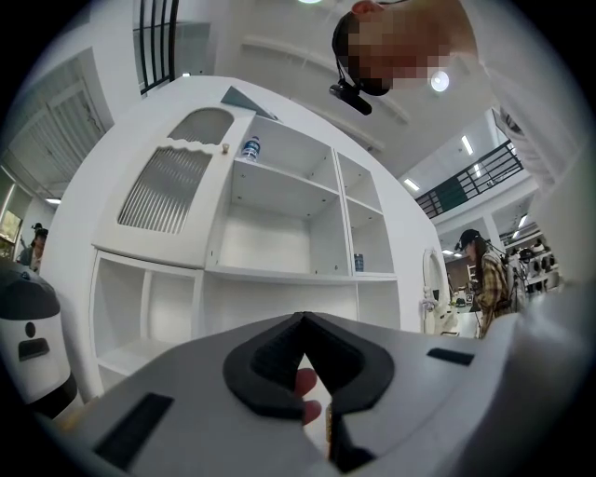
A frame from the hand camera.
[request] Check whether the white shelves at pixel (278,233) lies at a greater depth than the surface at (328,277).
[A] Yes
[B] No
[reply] A
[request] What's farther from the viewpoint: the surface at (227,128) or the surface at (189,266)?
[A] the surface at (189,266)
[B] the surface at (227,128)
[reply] B
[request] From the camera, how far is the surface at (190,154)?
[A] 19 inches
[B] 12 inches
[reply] B
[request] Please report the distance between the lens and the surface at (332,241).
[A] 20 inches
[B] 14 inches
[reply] A
